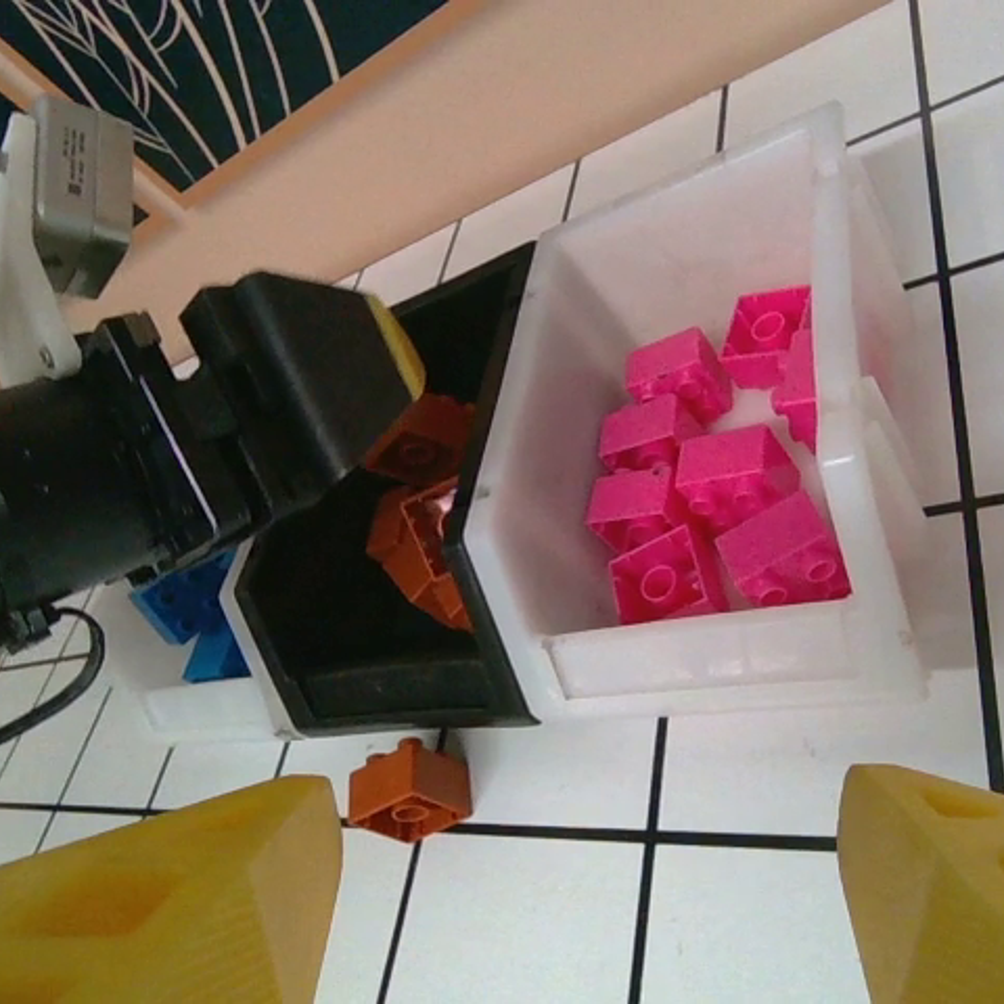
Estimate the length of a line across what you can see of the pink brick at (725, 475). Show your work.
Actual span ≈ 3.7 cm
Opposite edges: (683, 498), (783, 445)
Span in pixels = √((783 − 683)² + (498 − 445)²) = 113 px
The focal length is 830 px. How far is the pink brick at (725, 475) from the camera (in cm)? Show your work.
Depth = focal length × actual span / span in pixels = 830 × 3.7 / 113 = 27.2 cm
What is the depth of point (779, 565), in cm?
24.2
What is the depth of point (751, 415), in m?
0.314
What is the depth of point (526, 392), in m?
0.283
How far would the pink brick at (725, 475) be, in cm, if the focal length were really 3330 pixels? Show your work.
Depth = focal length × actual span / span in pixels = 3330 × 3.7 / 113 = 109.0 cm
